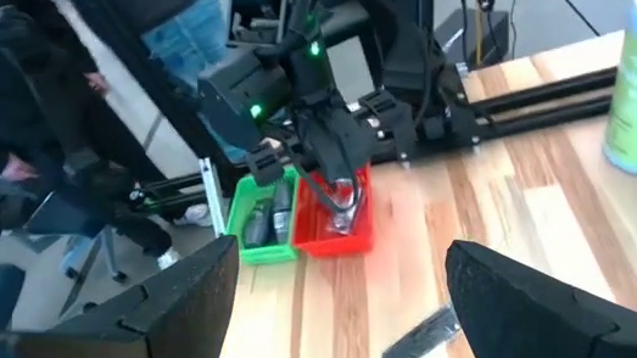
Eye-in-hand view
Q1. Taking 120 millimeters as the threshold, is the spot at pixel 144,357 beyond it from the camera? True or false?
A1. false

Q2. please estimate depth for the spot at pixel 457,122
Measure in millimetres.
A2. 610 millimeters

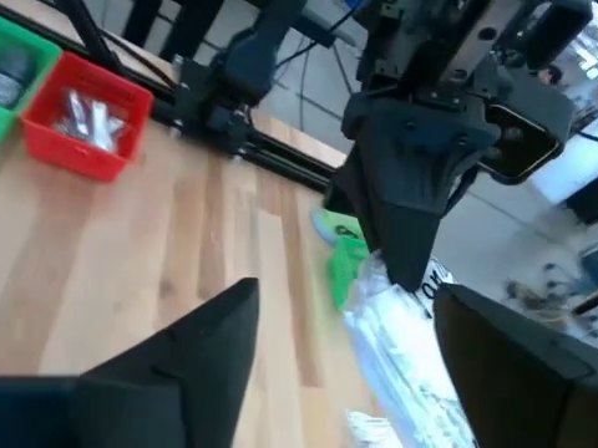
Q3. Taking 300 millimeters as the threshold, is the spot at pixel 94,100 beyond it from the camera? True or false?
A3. true

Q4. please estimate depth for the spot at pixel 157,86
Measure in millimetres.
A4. 639 millimeters

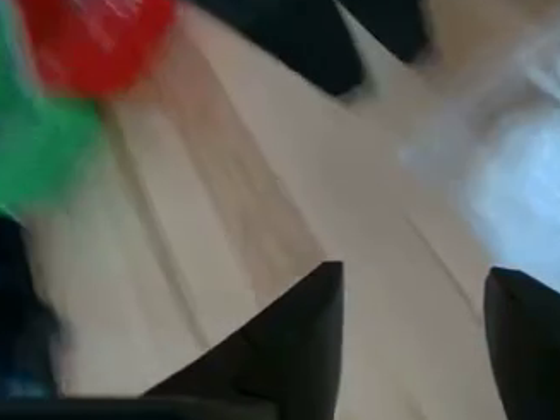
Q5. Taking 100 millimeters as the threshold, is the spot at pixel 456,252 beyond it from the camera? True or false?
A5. true

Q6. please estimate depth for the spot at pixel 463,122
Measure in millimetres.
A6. 212 millimeters

